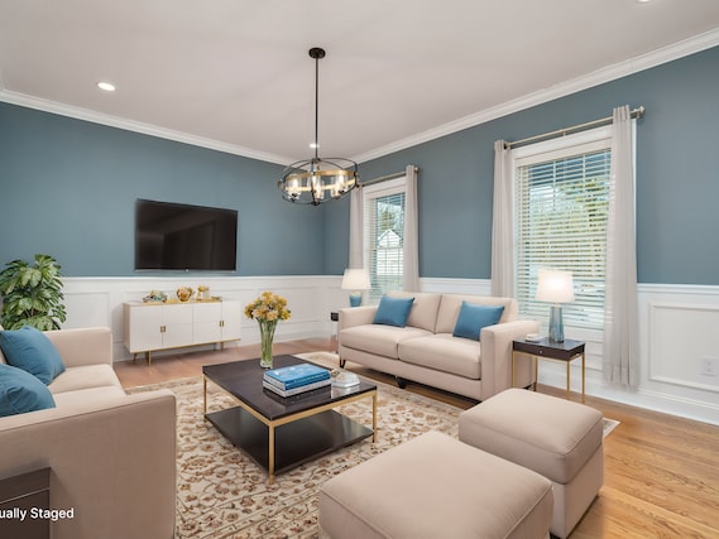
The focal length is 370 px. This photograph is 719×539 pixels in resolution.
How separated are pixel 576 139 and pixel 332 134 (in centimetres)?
276

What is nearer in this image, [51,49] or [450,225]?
[51,49]

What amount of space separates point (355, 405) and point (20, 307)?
122 inches

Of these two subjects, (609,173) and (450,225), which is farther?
(450,225)

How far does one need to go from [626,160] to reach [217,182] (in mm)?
4668

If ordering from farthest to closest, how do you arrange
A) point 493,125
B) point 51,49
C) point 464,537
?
point 493,125 → point 51,49 → point 464,537

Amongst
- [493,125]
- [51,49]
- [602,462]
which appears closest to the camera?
[602,462]

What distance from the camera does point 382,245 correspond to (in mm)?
5435

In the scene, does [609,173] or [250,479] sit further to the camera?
[609,173]

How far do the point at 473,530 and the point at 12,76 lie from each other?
15.9 feet

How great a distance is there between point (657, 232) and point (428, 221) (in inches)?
91.6

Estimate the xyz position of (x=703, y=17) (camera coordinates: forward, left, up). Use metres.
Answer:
(2.54, -2.36, 1.74)

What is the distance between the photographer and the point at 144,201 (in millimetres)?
4572

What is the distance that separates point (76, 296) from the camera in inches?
163

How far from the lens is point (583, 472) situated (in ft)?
5.40

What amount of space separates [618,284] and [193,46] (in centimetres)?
388

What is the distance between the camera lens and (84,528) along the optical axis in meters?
1.22

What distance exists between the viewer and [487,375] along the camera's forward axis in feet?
9.24

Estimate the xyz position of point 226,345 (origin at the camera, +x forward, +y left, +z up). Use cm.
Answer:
(516, 183, -104)

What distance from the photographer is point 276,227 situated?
5.79m

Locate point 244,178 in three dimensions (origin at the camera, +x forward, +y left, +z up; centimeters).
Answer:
(544, 167, 132)

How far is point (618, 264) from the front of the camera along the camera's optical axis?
305 centimetres

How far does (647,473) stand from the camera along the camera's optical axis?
204 centimetres
